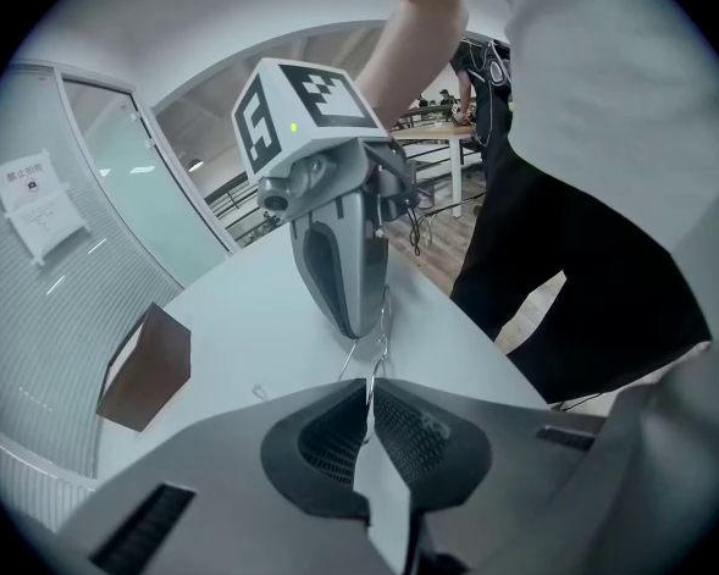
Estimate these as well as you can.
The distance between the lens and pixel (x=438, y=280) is 110.7 cm.
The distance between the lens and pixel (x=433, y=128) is 106.8 cm.
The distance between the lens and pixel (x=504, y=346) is 71.2 cm.
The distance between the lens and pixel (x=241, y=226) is 202.3 cm.
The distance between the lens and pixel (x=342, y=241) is 11.5 cm.
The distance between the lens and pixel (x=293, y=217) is 14.4 cm.
